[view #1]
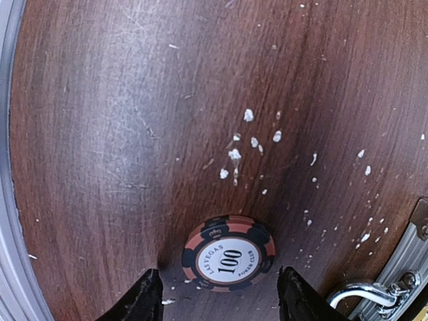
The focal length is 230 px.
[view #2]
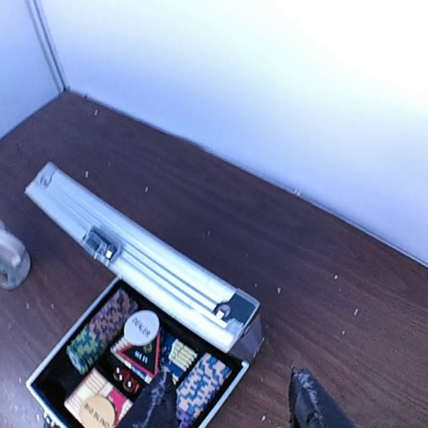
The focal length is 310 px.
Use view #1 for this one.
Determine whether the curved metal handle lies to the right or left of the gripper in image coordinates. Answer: Right
